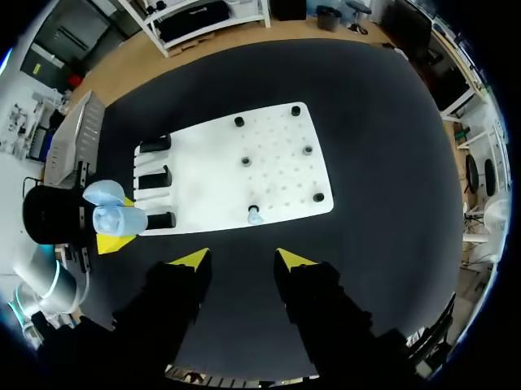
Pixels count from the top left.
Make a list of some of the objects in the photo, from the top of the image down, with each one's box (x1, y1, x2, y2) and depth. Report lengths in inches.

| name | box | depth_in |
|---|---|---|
| white perforated board | [134, 102, 334, 236] | 8.6 |
| light blue plastic piece | [93, 206, 148, 236] | 3.6 |
| light blue plastic piece | [247, 207, 264, 226] | 7.1 |

